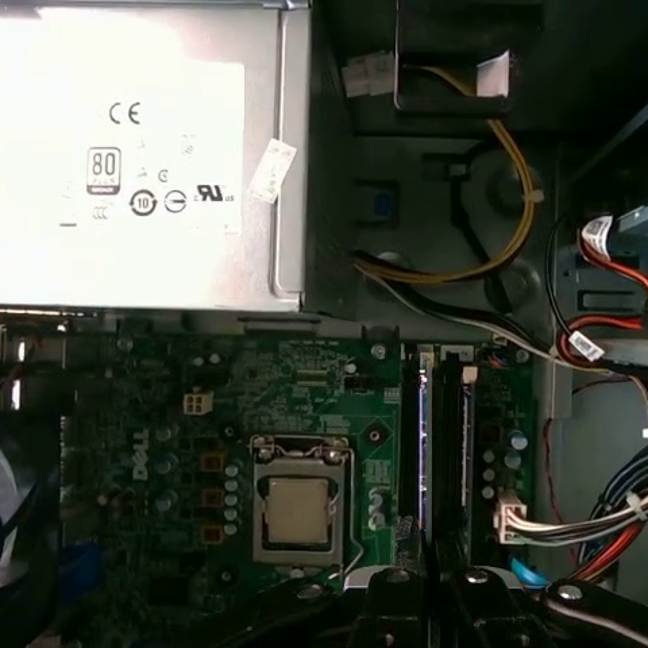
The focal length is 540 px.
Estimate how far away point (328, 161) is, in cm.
17.2
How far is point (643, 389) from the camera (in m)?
0.24
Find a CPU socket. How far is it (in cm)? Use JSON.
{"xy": [301, 493], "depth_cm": 26.8}
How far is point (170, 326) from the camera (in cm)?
28.0
